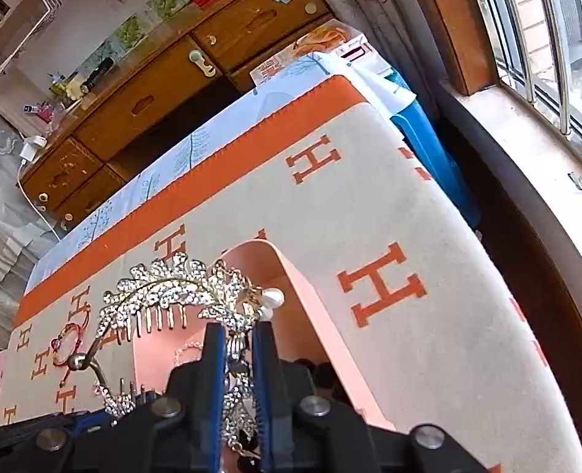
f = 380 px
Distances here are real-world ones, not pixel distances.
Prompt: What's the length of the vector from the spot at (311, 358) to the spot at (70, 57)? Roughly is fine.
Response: Approx. 161 cm.

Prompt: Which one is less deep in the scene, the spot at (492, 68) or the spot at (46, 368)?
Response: The spot at (46, 368).

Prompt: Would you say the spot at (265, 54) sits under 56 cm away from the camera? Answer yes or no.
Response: No.

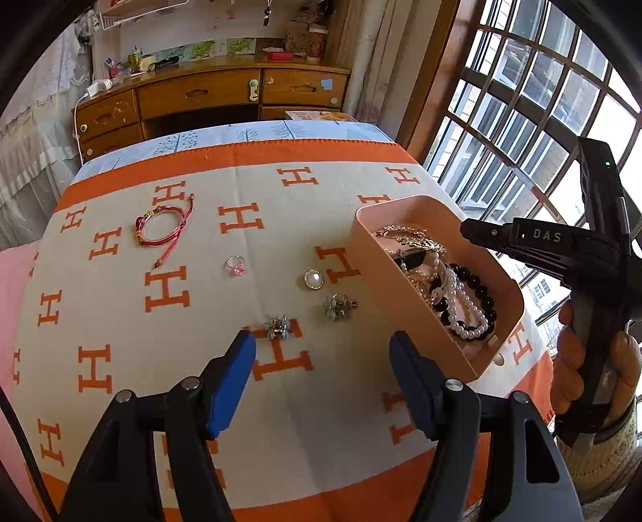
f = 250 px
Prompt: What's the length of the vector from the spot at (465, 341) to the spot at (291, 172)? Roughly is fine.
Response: Approx. 29 cm.

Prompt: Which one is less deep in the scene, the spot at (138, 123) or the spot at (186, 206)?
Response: The spot at (186, 206).

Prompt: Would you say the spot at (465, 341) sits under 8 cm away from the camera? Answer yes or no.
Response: No.

